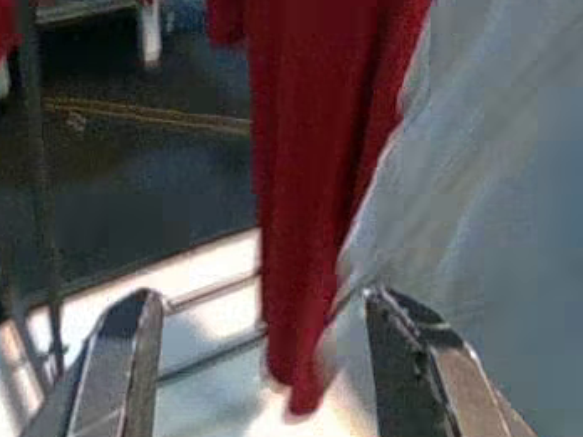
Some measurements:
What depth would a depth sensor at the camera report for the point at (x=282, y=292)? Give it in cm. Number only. 78.0
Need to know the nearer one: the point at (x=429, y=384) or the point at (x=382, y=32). point at (x=429, y=384)
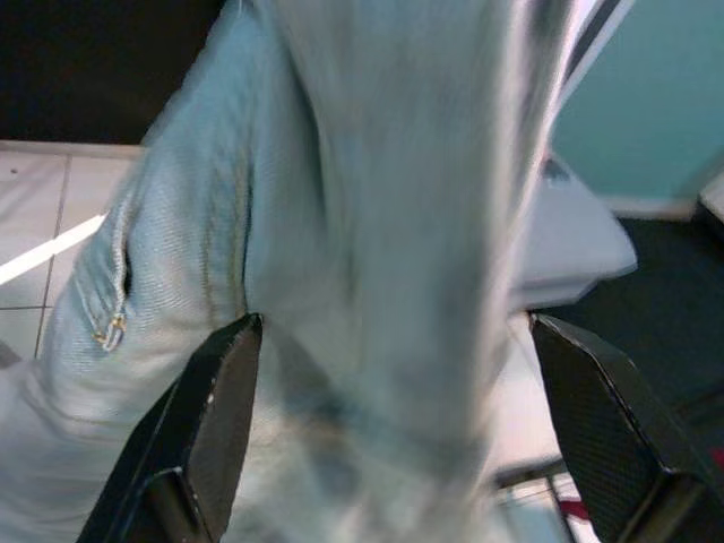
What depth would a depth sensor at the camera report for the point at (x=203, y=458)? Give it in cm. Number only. 7.3
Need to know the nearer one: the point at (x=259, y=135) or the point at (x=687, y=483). point at (x=687, y=483)
